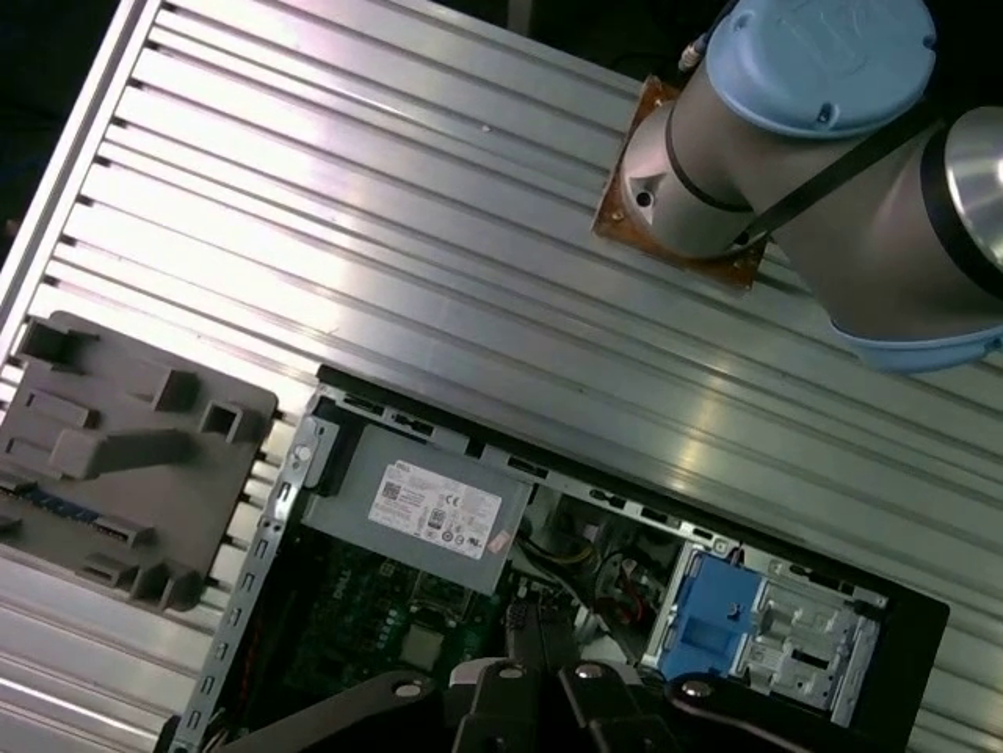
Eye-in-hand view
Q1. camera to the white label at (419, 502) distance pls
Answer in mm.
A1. Approximately 406 millimetres.

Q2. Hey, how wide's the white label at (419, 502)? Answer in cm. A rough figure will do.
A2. About 4 centimetres across.

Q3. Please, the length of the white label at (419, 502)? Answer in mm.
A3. Around 78 millimetres long.

